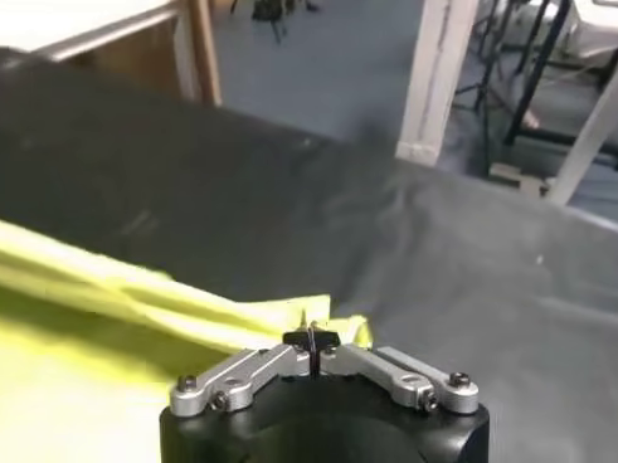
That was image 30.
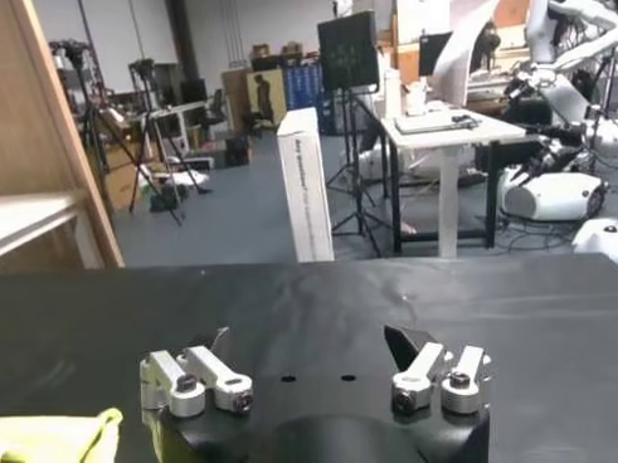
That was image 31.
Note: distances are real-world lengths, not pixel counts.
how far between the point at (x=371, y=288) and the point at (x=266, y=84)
approximately 274.7 inches

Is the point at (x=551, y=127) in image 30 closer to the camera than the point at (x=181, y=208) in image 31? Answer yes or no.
yes

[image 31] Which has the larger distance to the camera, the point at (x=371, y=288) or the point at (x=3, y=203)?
the point at (x=3, y=203)

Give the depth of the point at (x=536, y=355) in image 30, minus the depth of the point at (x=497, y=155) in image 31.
-70.1 inches

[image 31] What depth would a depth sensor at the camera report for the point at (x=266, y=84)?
approximately 273.9 inches

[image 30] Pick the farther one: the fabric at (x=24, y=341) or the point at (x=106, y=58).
the point at (x=106, y=58)

